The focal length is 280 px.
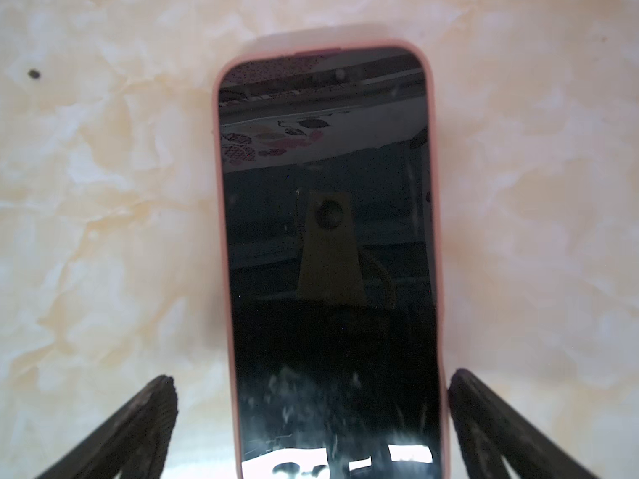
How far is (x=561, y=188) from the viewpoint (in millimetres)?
104

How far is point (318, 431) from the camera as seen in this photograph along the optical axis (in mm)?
103

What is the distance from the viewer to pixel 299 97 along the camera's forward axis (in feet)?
0.307

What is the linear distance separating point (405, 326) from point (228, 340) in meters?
0.062

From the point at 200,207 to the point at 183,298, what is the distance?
34 millimetres

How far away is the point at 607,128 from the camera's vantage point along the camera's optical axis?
0.335ft

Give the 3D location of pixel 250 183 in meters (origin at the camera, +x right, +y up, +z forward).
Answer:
(-0.024, 0.018, 0.096)

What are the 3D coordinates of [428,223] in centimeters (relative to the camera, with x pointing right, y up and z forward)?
(3.6, 0.5, 9.5)

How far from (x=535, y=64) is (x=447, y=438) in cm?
12.8

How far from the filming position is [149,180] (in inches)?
4.22

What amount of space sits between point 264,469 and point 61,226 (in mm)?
117

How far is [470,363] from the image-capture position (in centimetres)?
10.9

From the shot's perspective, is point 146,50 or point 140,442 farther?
point 146,50

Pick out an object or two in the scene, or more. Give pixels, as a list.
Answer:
- pink phone case (220, 206)

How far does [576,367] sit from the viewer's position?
0.354 feet

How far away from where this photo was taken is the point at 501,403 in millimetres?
78

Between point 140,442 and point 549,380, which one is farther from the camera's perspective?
point 549,380
